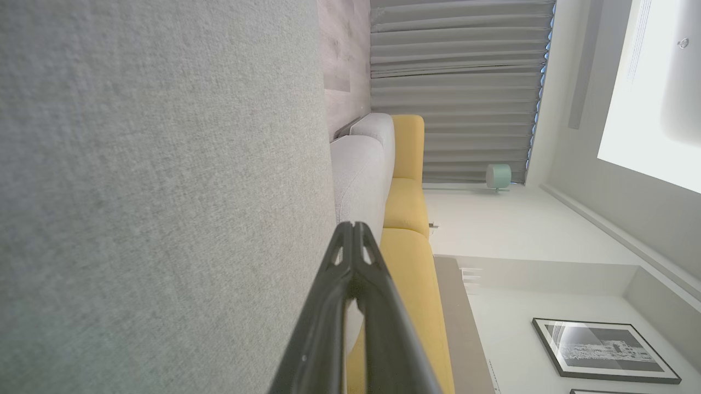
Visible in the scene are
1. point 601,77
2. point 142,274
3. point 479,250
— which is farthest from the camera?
point 601,77

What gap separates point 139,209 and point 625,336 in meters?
2.398

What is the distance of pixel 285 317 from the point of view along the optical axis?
23.1 centimetres

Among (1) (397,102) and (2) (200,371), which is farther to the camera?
(1) (397,102)

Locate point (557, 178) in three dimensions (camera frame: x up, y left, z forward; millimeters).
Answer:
(366, -2517, 3186)

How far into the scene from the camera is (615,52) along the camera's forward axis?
2311 millimetres

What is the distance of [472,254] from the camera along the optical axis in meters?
2.008

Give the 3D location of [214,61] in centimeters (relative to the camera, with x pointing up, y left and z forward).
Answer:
(8.1, 7.4, 14.4)

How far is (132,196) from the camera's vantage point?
10.5 centimetres

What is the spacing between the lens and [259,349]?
0.194 meters

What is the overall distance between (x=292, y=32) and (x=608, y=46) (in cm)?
359.5

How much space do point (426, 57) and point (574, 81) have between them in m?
1.696

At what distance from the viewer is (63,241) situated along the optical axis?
3.32 inches

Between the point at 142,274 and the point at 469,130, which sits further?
the point at 469,130

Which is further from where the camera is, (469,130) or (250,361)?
(469,130)

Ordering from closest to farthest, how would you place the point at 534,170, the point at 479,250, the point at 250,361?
the point at 250,361
the point at 479,250
the point at 534,170

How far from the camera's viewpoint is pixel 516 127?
3.288 m

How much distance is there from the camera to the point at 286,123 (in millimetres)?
227

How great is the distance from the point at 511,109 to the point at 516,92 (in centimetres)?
20.1

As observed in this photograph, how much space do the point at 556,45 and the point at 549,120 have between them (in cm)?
81.4

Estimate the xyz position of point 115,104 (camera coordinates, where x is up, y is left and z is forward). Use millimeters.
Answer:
(39, 88, 97)

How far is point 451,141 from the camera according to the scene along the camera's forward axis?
3474 millimetres

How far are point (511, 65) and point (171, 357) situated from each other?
3.932 meters
